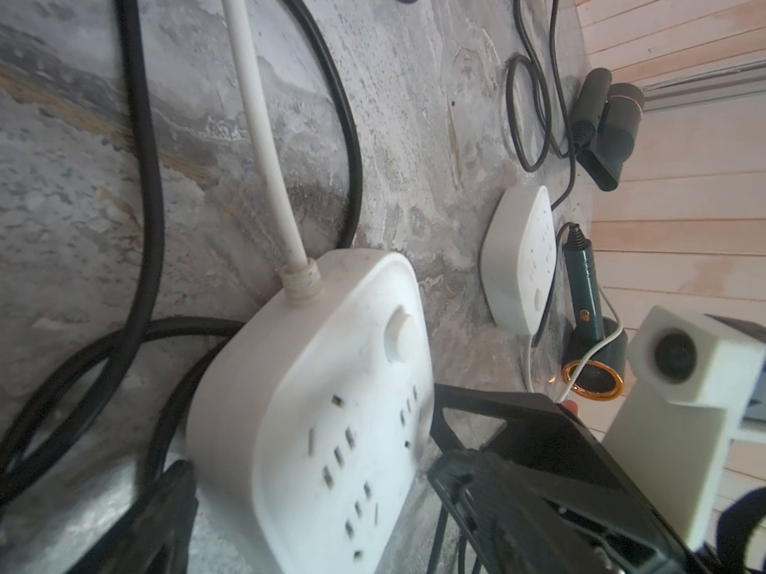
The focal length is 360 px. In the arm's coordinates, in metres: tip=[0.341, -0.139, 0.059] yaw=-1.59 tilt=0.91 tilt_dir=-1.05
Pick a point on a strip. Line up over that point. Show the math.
Strip: at (315, 428)
Where the gripper would land: (327, 466)
Error right in the image ≈ -0.005 m
Error up in the image ≈ 0.011 m
Image right, in the arm's axes = (cos(yaw), sin(yaw)) = (cos(-1.59), sin(-1.59)) = (-0.019, -1.000)
Image up, in the arm's axes = (-sin(yaw), cos(yaw)) = (1.000, -0.019)
Move = error right * image right + error up * image up = -0.005 * (-0.019, -1.000) + 0.011 * (1.000, -0.019) = (0.011, 0.005) m
Target = tip + move = (0.341, -0.139) + (0.011, 0.005) = (0.352, -0.134) m
Length of the move = sqrt(0.011^2 + 0.005^2) = 0.012 m
Lined up before the move (within 0.02 m)? 0.012 < 0.02, so yes
